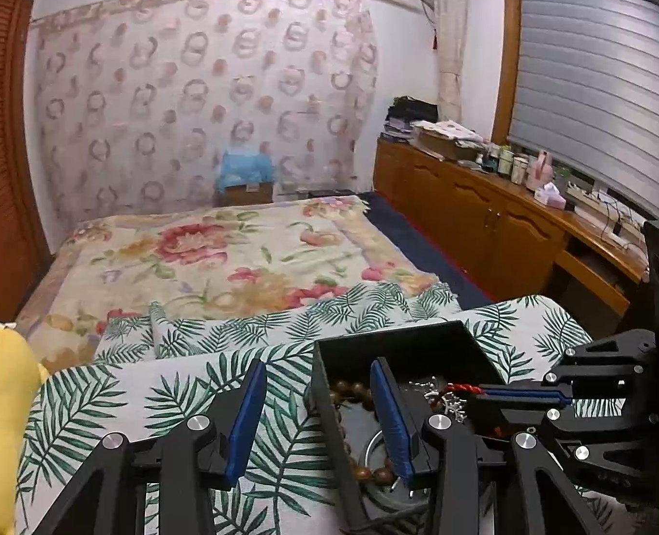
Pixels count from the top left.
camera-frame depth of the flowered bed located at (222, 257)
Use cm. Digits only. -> 90.9
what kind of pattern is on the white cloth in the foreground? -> it has a print of green palm and fern-like leaves.
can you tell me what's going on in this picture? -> black robot grippers with blue pads are reaching over a cloth-covered surface, one of them at an open box of beads and jewellery, with a bedroom behind.
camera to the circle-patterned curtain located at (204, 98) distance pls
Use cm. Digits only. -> 150.1
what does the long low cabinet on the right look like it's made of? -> it looks like it's made of brown wood.
